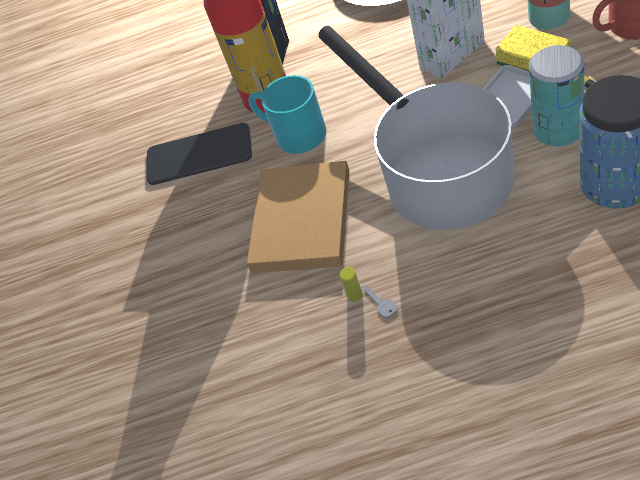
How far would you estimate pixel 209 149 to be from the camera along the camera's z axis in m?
1.33

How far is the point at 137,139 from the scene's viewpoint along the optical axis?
1391mm

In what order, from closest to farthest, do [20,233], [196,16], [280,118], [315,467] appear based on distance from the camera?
[315,467], [280,118], [20,233], [196,16]

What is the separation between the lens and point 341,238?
115.8cm

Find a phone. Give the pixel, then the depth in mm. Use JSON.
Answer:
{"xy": [199, 153], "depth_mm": 1328}

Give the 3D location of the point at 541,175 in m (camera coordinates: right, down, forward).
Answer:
(0.284, -0.083, 1.167)

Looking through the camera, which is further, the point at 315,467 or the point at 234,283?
the point at 234,283

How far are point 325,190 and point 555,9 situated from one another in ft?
1.43

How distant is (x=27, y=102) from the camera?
1512 mm

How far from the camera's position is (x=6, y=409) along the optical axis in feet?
3.72

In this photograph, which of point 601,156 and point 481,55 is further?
point 481,55

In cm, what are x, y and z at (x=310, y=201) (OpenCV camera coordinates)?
(-1.3, -5.1, 120.1)

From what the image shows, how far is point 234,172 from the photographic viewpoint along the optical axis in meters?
1.30

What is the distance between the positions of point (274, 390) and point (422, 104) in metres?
0.42

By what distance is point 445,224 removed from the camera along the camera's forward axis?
44.89 inches

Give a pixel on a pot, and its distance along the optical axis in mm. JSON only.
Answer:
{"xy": [438, 146], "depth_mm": 1234}

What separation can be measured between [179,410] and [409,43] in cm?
66.1

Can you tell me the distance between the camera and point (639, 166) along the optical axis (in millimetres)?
1047

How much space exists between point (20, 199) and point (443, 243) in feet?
2.14
